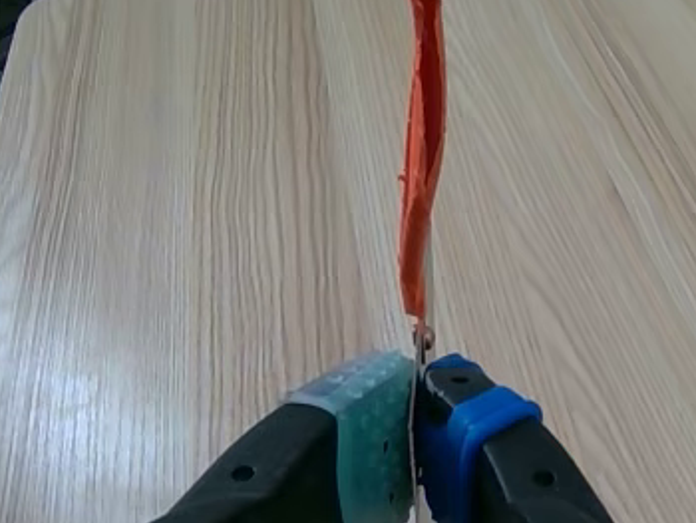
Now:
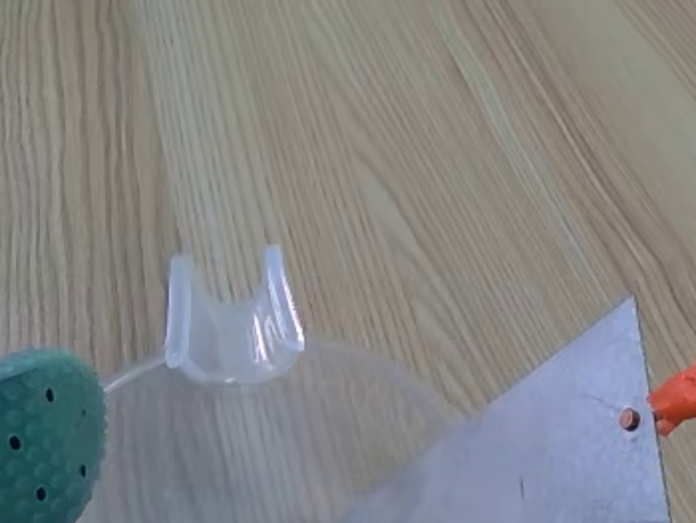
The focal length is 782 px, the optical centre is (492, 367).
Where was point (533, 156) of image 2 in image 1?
[686, 272]
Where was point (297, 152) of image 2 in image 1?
[473, 275]
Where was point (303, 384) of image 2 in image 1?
hidden
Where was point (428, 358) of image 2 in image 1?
[588, 469]
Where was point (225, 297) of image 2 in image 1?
hidden
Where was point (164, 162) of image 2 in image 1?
[362, 287]
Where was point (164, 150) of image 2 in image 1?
[362, 277]
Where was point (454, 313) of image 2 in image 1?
[611, 426]
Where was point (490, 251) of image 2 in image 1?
[644, 366]
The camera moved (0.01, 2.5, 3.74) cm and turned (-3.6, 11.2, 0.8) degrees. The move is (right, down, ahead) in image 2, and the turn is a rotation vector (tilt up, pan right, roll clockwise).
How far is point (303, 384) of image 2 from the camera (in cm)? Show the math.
Match in image 1: hidden, so can't triangulate
Depth by eye: about 27.5 cm
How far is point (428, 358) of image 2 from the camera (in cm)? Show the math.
Match in image 1: (588, 469)
Lens distortion: small
Corrected for the turn = (588, 469) rotated by (3.6, -11.2, -0.8) degrees = (435, 419)
Shift in y = 419 - 358 = 61 px
Pixels from centre = 419 - 367 = 52 px
Depth = (focal length * move down - pixels from centre * move ahead) / shift = (782 * 2.5 - 52 * 3.74) / 61 = (1955 - 194.48) / 61 = 1760.52 / 61 = 28.9 cm
